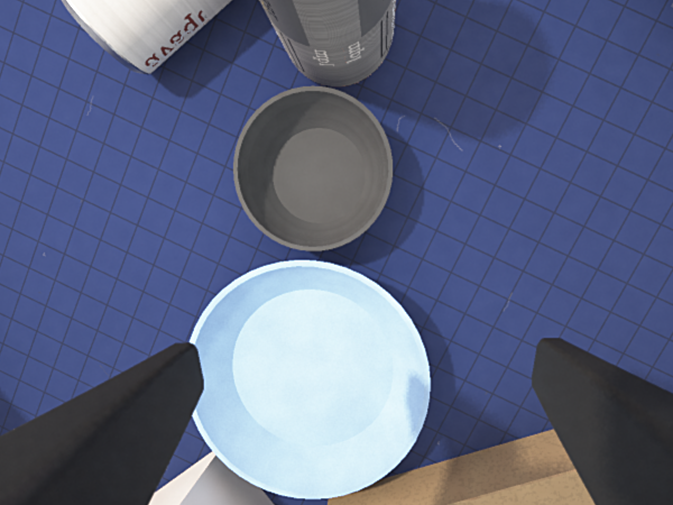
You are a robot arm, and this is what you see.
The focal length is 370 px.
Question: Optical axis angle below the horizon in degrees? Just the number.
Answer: 82

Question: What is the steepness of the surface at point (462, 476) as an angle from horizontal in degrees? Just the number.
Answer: 90

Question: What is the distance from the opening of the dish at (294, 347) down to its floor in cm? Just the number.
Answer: 2

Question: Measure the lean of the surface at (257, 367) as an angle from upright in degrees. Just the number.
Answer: 90

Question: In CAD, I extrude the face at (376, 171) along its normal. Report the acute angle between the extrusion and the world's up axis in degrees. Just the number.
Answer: 51

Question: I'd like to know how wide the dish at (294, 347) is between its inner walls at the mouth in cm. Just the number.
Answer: 14

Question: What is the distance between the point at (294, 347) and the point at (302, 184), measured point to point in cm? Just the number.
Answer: 10

